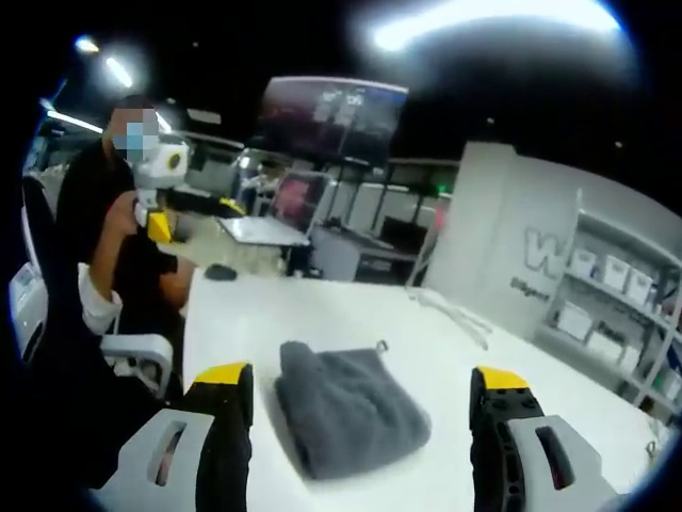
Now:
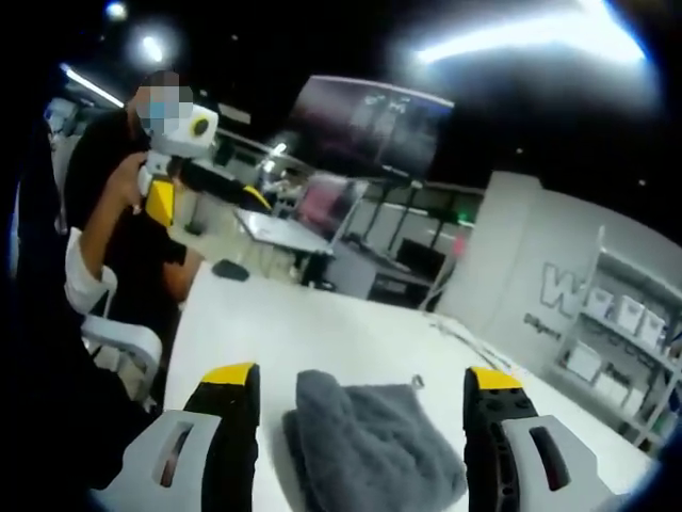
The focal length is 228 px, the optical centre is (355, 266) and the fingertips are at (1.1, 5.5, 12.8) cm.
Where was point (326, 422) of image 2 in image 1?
[302, 379]
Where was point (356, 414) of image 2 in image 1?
[327, 373]
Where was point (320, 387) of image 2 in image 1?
[297, 353]
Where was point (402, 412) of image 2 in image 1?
[366, 370]
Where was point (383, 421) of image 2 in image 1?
[349, 378]
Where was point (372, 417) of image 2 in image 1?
[341, 375]
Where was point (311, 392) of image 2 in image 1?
[290, 357]
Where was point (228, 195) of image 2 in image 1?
[208, 208]
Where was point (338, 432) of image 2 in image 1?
[311, 384]
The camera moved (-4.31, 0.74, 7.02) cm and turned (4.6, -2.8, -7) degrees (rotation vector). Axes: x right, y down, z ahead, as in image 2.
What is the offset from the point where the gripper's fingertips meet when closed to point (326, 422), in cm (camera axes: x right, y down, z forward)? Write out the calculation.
In image 1: (302, 379)
Lens distortion: too large to triangulate
Depth by eye ~ 16.7 cm
Right of the camera ~ -2.5 cm
Down from the camera ~ 14.0 cm
From the fingertips = (right, down, depth) - fingertips = (-2.5, 14.0, 16.7) - (1.1, 5.5, 12.8) = (-3.6, 8.5, 3.9) cm
Between the fingers? no
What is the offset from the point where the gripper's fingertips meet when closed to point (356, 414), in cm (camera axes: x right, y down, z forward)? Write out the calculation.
In image 1: (327, 373)
Lens distortion: too large to triangulate
Depth by eye ~ 20.1 cm
Right of the camera ~ 0.1 cm
Down from the camera ~ 15.4 cm
From the fingertips = (right, down, depth) - fingertips = (0.1, 15.4, 20.1) - (1.1, 5.5, 12.8) = (-1.0, 9.9, 7.3) cm
Between the fingers? no
